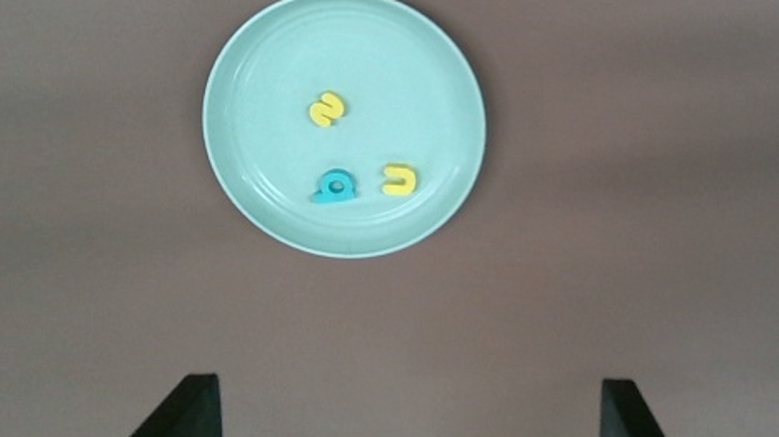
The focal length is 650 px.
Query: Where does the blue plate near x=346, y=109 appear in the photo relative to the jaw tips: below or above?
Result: Above.
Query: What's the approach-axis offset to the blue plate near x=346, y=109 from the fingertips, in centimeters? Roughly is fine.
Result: 32 centimeters.
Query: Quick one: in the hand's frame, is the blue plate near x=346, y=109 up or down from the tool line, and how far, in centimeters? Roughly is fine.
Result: Up: 6 centimeters.
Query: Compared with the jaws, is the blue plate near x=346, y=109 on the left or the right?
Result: Left.
